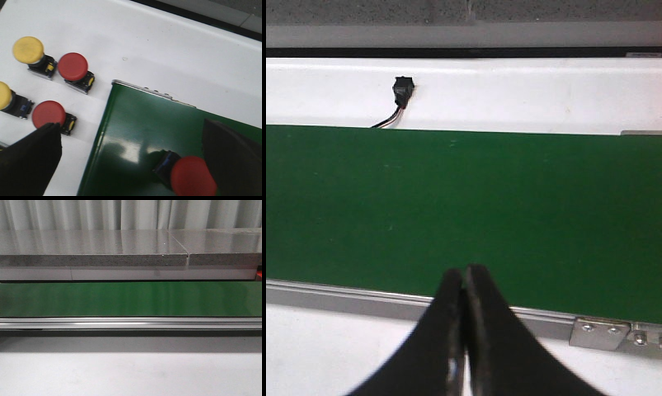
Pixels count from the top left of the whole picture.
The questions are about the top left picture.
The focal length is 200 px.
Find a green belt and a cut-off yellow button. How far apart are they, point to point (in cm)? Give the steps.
Green belt: at (135, 135), depth ≈ 24.3 cm
Cut-off yellow button: at (4, 96), depth ≈ 23.7 cm
Difference in the image plane ≈ 16.0 cm
Depth difference = 24.3 − 23.7 = 0.6 cm
Distance = √(difference in the image plane² + depth difference²) = √(16.0² + 0.6²) = 16.0 cm
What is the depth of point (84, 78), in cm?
28.6
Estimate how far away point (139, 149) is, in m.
0.24
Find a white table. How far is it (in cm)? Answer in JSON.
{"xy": [163, 45], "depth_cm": 35.7}
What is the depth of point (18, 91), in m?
0.31
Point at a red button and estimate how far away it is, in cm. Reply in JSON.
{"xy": [192, 177], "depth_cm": 17.6}
